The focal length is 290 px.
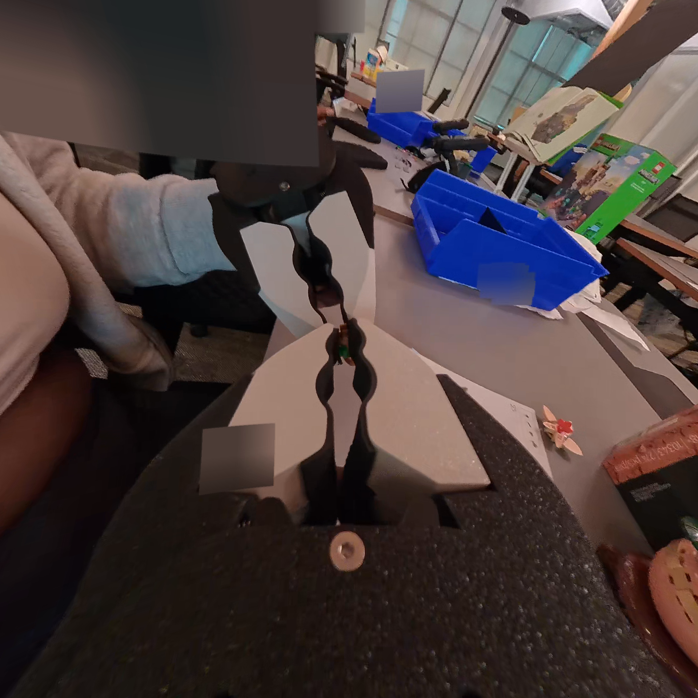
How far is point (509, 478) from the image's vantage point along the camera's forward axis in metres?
0.065

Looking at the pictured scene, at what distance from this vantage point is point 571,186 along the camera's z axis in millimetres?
824

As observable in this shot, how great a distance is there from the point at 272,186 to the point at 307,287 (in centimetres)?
6.7

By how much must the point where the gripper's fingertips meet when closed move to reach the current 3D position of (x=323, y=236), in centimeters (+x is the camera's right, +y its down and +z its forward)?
(-1.3, -5.1, 1.7)

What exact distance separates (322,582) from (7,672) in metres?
0.278

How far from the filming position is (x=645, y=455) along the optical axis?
286mm

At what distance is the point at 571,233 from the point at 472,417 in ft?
2.872

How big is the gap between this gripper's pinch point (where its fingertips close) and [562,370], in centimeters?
42.4

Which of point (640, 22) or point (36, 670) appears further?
point (640, 22)

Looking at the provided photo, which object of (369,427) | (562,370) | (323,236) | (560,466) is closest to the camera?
(369,427)

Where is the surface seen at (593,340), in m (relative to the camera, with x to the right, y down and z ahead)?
(0.450, -0.016, 0.539)

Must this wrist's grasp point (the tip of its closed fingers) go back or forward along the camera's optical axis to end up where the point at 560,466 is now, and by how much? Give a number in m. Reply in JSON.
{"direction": "forward", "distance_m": 0.153}

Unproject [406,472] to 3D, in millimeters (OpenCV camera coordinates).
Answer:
(13, 28, 66)

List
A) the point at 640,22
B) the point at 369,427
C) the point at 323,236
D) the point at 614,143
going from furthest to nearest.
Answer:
the point at 640,22
the point at 614,143
the point at 323,236
the point at 369,427

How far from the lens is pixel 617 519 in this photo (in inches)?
10.83

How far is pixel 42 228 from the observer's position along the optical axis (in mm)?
201

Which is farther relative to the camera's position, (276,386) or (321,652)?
(276,386)

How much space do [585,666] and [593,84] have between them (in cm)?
128.4

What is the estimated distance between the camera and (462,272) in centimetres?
48.8

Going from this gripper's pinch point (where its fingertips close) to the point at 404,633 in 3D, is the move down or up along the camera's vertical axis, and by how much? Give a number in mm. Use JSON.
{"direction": "down", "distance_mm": 50}

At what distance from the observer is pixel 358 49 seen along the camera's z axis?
490.2 centimetres

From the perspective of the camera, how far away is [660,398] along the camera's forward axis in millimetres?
469

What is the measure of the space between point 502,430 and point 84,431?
288 mm

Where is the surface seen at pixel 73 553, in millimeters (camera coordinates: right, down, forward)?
(-188, 140, 200)

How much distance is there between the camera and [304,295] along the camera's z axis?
0.151 meters

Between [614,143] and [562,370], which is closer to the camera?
[562,370]

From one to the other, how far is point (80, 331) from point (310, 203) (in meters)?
0.259
